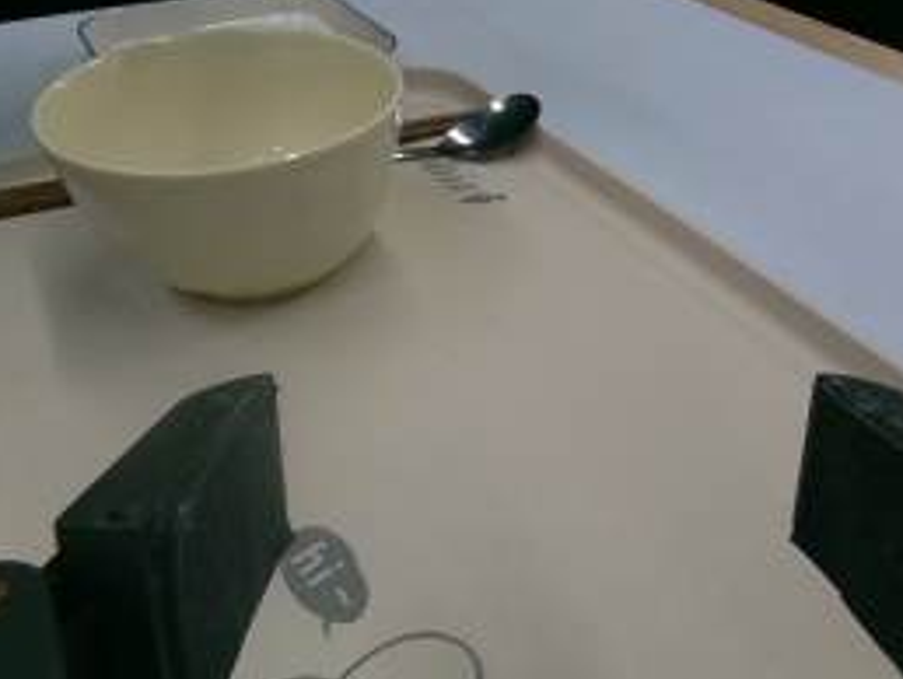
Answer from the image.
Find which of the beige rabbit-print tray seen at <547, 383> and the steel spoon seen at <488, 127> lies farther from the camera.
steel spoon
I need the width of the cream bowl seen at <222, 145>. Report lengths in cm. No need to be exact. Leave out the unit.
10
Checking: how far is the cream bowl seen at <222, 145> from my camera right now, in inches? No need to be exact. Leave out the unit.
12
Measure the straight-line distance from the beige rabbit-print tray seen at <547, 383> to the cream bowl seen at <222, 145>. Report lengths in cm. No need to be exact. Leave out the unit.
18
